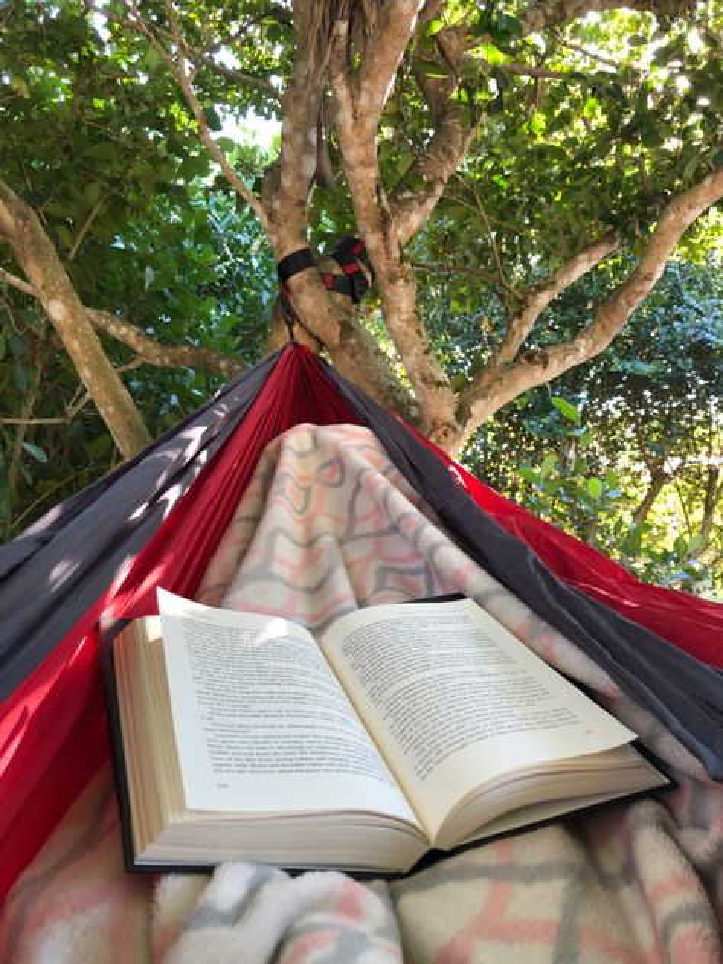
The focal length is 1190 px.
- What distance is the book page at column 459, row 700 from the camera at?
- 660 millimeters.
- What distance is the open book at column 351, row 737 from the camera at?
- 636 millimeters.
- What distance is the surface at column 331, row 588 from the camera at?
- 786 millimeters.
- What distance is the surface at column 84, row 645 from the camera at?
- 668 millimeters.
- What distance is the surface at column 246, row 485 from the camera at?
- 900 millimeters.
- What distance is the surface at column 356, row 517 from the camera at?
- 862 millimeters.
